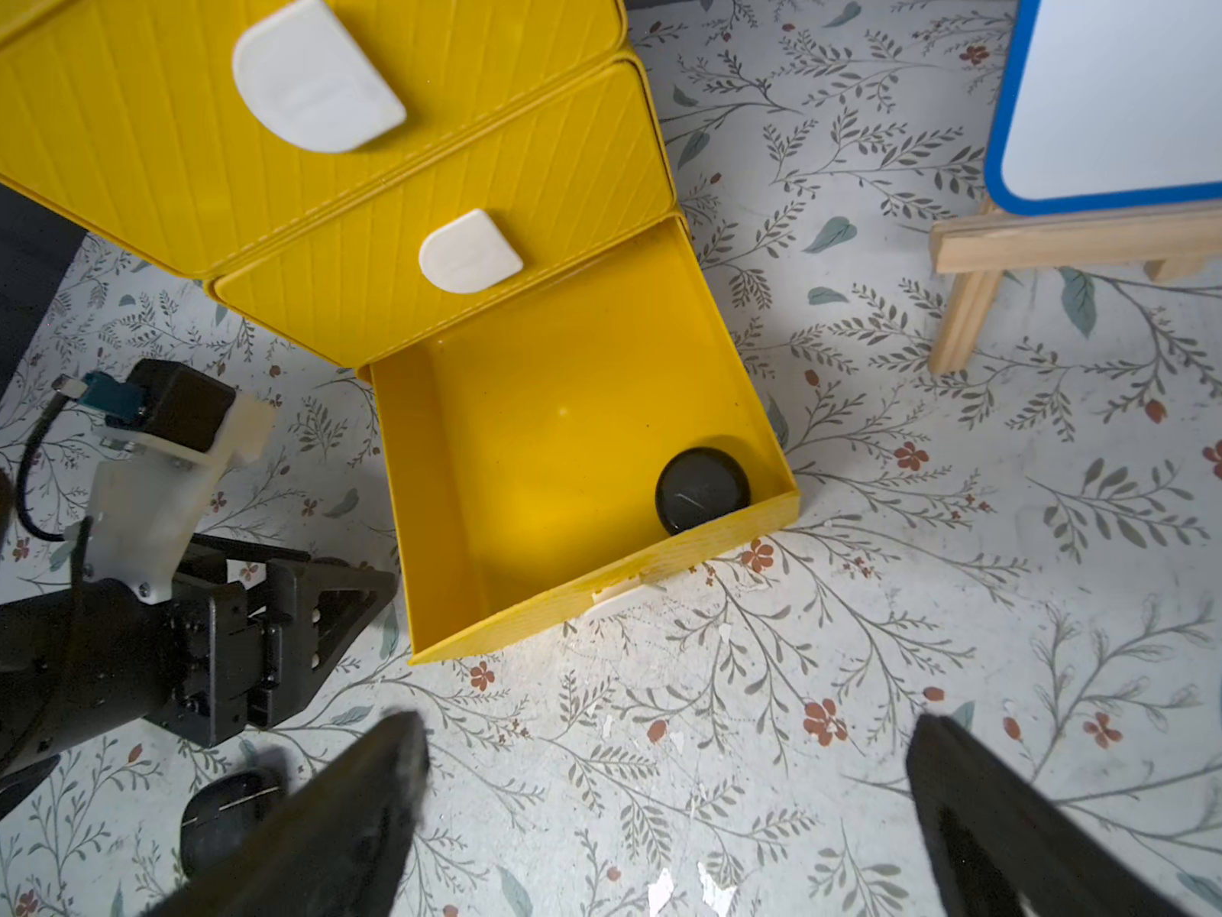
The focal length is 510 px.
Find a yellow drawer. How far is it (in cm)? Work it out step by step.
Location: (564, 173)
Edges: (283, 332), (656, 128)
Size in pixels = √((656 − 283)² + (332 − 128)²) = 425 px
Actual size ≈ 18.4 cm
Depth = focal length × actual size ÷ size in pixels = 510 × 18.4 ÷ 425 = 22.1 cm
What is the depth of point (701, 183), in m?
0.35
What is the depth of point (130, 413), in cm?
20.7
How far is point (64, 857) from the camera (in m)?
0.32
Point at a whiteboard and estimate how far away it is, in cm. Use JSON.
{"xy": [1160, 103], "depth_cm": 16.6}
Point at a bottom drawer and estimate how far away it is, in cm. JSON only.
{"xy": [538, 409], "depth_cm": 32.3}
